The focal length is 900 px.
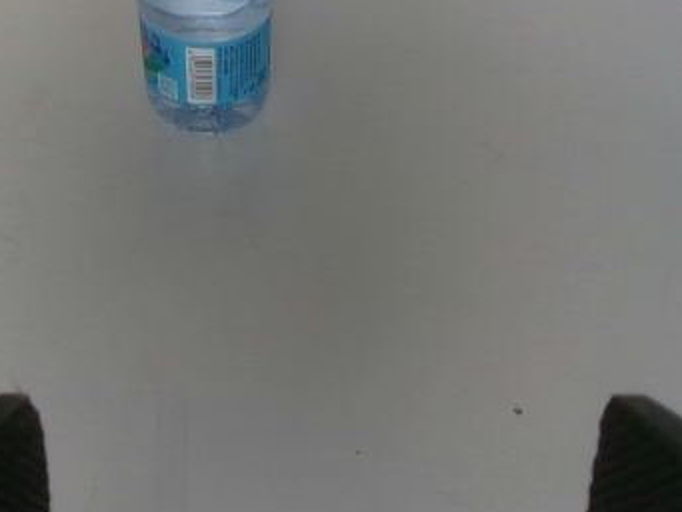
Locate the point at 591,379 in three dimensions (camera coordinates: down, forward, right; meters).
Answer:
(0.050, 0.384, 0.102)

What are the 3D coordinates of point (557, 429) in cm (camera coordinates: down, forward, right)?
(6.7, 36.6, 8.4)

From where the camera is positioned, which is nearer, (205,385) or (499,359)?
(205,385)

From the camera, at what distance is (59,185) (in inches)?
16.87

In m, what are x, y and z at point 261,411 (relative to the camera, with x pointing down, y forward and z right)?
(0.061, 0.356, -0.032)

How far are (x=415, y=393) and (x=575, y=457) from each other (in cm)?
6.4

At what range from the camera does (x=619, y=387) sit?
382mm

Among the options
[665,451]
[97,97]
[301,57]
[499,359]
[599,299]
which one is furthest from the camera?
[301,57]

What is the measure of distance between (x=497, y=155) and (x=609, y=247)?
75mm

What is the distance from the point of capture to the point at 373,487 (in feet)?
1.118

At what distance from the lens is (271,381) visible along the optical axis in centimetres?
36.6

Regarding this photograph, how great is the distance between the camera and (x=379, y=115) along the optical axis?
48.5 centimetres

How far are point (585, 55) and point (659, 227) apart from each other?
0.445ft

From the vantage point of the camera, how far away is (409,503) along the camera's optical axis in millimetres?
339

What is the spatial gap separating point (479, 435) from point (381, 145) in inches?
6.67

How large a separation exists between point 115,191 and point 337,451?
6.72 inches

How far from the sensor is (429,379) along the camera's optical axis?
37.6 centimetres

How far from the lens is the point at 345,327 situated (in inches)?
15.30

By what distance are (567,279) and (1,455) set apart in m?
0.349

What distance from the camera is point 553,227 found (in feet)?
1.442

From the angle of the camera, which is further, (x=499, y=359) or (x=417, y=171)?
(x=417, y=171)

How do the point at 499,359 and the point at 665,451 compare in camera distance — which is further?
the point at 499,359

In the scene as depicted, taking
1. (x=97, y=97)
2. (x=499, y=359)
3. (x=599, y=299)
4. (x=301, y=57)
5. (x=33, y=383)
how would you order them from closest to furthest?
(x=33, y=383) → (x=499, y=359) → (x=599, y=299) → (x=97, y=97) → (x=301, y=57)
